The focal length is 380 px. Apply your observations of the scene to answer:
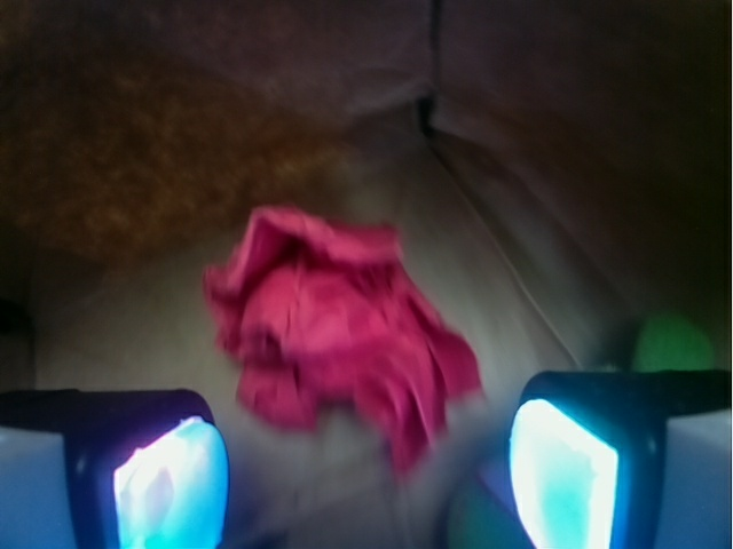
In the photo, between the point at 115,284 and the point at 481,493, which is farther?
the point at 115,284

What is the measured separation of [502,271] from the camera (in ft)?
0.35

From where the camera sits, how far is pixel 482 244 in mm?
110

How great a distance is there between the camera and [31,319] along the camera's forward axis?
0.11 metres

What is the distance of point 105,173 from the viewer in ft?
0.31

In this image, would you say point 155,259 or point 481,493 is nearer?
point 481,493

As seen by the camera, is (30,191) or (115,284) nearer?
(30,191)

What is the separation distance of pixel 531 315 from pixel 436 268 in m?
0.03

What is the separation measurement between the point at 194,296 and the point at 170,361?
0.02 meters

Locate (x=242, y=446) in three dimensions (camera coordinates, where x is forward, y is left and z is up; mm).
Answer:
(97, 28, -43)

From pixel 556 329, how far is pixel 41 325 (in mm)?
154

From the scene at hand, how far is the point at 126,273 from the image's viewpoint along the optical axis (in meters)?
0.12

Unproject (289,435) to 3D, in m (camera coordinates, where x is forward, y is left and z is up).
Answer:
(0.096, 0.015, -0.040)

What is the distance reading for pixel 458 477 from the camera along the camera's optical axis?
9.0cm

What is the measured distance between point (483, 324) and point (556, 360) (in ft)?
0.07

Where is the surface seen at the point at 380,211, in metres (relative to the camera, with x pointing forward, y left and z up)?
(0.119, -0.010, 0.022)

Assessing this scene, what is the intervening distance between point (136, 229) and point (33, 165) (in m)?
0.03

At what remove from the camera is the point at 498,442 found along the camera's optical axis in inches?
3.61

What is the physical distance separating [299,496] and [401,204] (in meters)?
0.09

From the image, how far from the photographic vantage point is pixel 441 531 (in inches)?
3.39

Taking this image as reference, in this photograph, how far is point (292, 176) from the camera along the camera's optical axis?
0.12m
